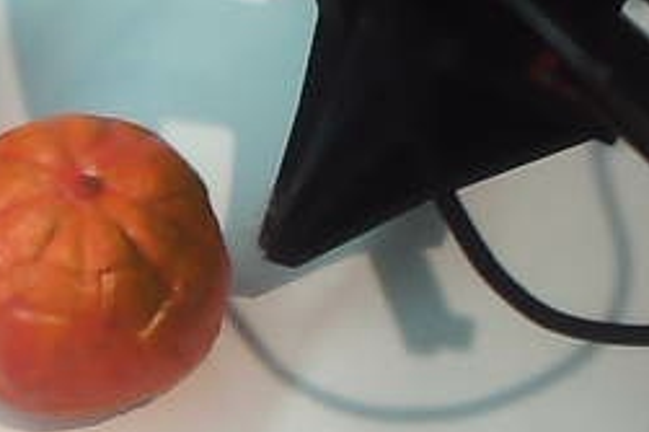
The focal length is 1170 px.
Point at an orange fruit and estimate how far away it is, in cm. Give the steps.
Location: (76, 270)
Edge pixels: (17, 130), (128, 406)
Span in the image = sqrt((128 - 17)^2 + (406 - 130)^2) = 297 px
Real span: about 6.8 cm
Depth = focal length * real span / span in the image = 1170 * 6.8 / 297 = 26.8 cm
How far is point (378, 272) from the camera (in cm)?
34.0
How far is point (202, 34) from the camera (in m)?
0.36
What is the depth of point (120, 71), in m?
0.35
